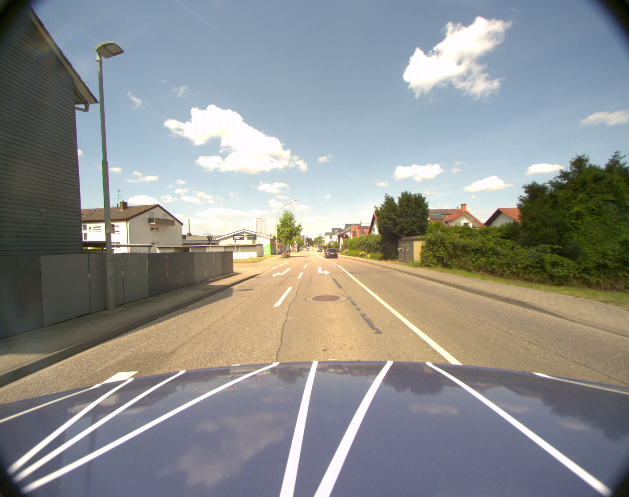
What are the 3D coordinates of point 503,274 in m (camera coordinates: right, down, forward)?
(11.33, 1.42, 13.35)

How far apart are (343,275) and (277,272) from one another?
536cm

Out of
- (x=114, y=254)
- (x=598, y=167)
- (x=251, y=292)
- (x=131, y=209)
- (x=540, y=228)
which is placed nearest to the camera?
(x=251, y=292)

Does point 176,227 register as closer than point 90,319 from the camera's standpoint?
No

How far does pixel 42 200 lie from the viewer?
6.73 m

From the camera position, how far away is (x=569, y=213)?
13183 mm

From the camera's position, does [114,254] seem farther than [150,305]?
Yes

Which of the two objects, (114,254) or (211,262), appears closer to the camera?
(211,262)

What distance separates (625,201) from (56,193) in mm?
25808

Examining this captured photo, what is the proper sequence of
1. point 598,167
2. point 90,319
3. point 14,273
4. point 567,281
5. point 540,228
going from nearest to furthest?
point 14,273, point 90,319, point 567,281, point 540,228, point 598,167

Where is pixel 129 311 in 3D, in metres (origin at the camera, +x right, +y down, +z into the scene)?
(-5.08, 1.66, 6.02)

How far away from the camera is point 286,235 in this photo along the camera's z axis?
3869 cm

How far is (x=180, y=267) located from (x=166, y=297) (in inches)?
55.5

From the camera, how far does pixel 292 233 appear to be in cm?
4059

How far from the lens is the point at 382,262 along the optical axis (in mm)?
21182

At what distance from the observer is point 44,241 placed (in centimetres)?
681

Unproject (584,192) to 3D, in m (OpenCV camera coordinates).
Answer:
(16.21, -3.52, 13.32)

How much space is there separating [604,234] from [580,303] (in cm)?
1188

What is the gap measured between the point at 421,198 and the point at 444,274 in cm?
977

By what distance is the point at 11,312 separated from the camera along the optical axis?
3929mm

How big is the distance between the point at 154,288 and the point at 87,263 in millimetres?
2356

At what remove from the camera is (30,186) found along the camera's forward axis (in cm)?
650

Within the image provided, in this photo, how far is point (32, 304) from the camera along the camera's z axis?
4.22 m
